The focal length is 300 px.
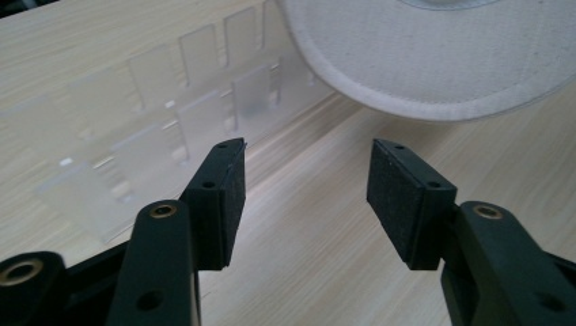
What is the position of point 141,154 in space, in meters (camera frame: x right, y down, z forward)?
(-0.081, -0.005, 0.163)

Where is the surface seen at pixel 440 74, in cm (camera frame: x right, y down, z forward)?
(8.7, -5.1, 16.6)

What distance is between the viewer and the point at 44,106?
0.564 feet

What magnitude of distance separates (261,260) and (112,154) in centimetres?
10.4

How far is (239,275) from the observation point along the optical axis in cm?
17.9

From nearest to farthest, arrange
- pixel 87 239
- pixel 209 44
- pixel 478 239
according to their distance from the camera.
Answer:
pixel 478 239
pixel 87 239
pixel 209 44

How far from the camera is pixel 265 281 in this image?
0.177 meters

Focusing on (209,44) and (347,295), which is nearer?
(347,295)

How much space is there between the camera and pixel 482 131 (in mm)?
246

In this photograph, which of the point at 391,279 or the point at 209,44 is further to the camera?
the point at 209,44

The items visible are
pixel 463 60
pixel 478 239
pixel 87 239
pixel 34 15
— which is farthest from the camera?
pixel 34 15

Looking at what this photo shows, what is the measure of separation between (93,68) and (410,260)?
0.330 meters

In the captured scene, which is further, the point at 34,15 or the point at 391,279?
the point at 34,15

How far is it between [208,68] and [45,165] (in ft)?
0.474

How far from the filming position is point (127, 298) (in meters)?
0.049

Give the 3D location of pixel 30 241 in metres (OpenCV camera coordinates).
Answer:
(-0.166, 0.050, 0.189)

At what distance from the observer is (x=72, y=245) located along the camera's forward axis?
188mm

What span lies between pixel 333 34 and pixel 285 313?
164mm

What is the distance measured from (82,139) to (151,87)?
0.193 feet

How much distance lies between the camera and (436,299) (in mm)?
172

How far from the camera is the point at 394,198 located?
0.292 feet

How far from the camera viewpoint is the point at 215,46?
23.1cm
